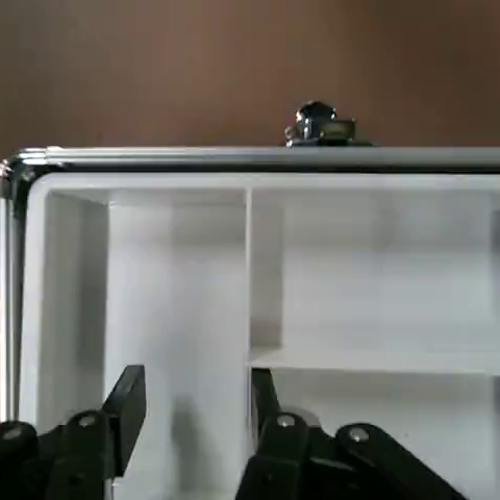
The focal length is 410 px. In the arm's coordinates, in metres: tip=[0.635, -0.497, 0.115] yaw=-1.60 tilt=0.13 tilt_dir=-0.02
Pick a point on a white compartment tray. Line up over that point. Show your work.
White compartment tray: pixel (391, 294)
Where the gripper would land: (203, 367)
Gap right in the image ≈ 0.083 m
Gap up in the image ≈ 0.032 m
Image right, in the arm's axes = (cos(yaw), sin(yaw)) = (cos(-1.60), sin(-1.60)) = (-0.029, -1.000)
Image up, in the arm's axes = (-sin(yaw), cos(yaw)) = (1.000, -0.029)
Move = gap right × image right + gap up × image up = 0.083 × (-0.029, -1.000) + 0.032 × (1.000, -0.029) = (0.030, -0.084) m
Goal = tip + move = (0.635, -0.497) + (0.030, -0.084) = (0.665, -0.581) m
Distance to move = √(0.030² + (-0.084)²) = 0.089 m
Already lined up (within 0.02 m)? 0.089 ≥ 0.02, so no
